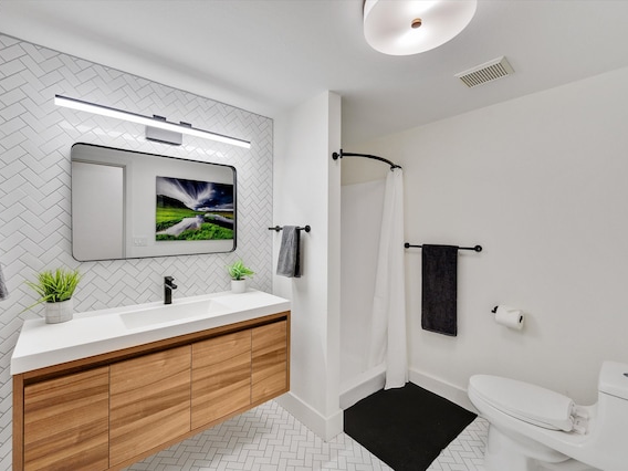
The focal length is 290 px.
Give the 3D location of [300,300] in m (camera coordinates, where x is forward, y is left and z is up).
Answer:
(2.20, 0.11, -0.50)

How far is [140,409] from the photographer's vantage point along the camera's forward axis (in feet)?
4.42

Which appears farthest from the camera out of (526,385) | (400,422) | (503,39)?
(400,422)

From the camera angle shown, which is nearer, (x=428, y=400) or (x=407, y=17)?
(x=407, y=17)

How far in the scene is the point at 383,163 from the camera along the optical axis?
2.88 metres

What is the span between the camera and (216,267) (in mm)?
2158

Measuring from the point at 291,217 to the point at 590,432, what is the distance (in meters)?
2.04

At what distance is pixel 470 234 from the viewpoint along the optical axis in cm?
232

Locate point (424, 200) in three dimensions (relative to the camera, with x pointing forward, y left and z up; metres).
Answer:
(2.59, -0.97, 0.31)

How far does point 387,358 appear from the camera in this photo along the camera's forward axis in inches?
102

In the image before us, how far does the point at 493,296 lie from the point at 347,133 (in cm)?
187

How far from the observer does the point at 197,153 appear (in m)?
2.04

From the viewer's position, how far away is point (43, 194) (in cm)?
149

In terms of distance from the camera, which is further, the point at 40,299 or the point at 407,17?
the point at 40,299

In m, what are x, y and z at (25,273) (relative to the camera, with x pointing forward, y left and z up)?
(1.44, 1.52, -0.20)

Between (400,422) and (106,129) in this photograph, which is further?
(400,422)

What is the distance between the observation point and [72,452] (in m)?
1.17

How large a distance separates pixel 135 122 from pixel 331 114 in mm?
1264

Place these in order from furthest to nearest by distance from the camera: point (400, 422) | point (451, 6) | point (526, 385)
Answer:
point (400, 422)
point (526, 385)
point (451, 6)

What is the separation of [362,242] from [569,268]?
160 cm

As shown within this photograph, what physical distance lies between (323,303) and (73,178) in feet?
5.56

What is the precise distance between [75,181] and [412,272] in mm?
2587

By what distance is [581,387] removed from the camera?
184 cm
